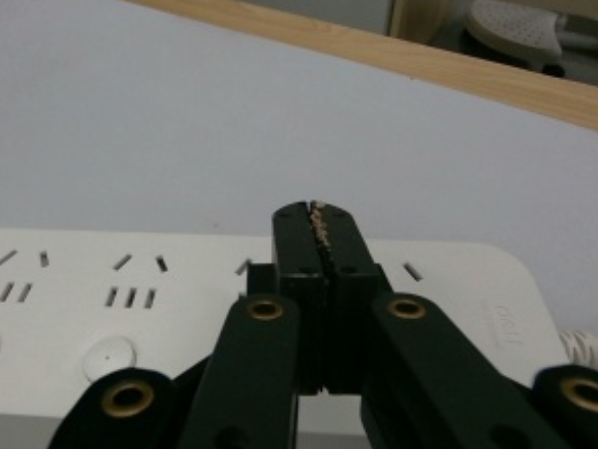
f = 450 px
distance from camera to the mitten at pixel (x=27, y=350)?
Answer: no mitten visible
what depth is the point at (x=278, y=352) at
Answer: approximately 0.063 meters
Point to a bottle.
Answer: not in the image
